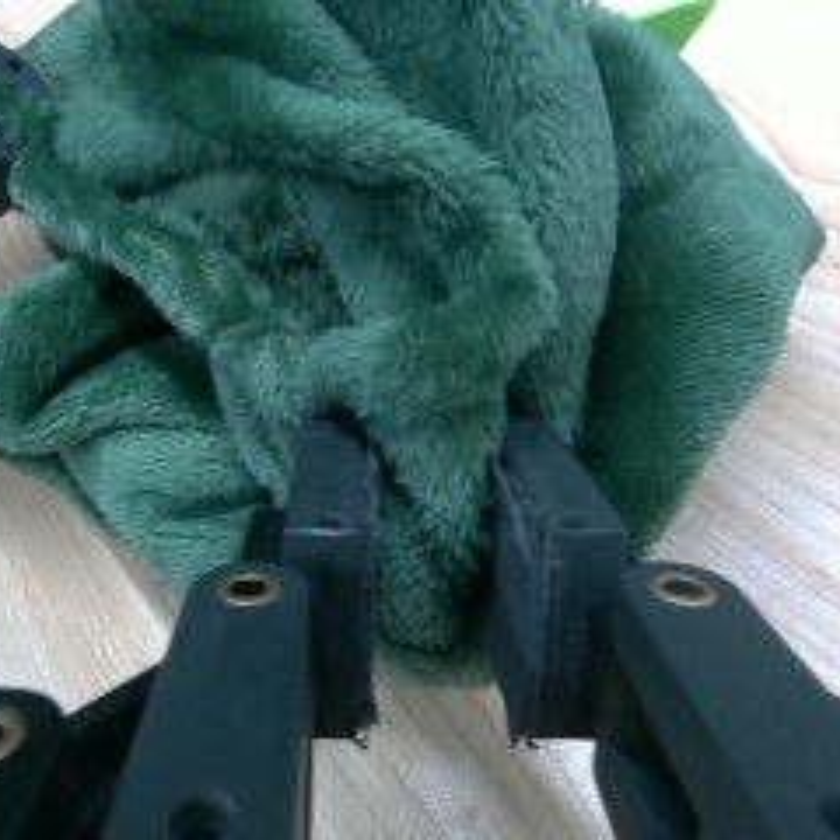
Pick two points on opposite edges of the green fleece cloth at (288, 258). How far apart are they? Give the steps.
Real size ≈ 12.5 cm
Edges: (23, 155), (721, 426)
Apparent size = √((721 - 23)² + (426 - 155)²) = 749 px
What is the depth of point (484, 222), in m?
0.081
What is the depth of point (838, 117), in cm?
16.9
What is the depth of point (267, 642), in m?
0.061
